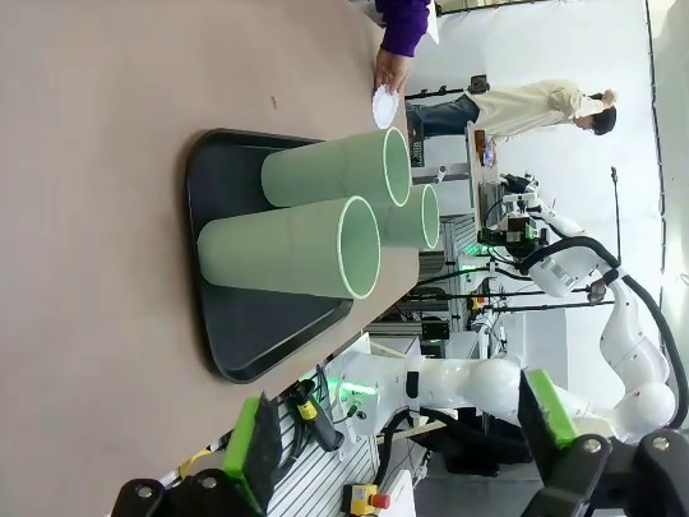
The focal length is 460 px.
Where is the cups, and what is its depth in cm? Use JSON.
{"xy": [317, 247], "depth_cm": 35.3}
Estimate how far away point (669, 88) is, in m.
3.366
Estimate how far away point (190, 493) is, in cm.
8.3
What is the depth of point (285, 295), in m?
0.577
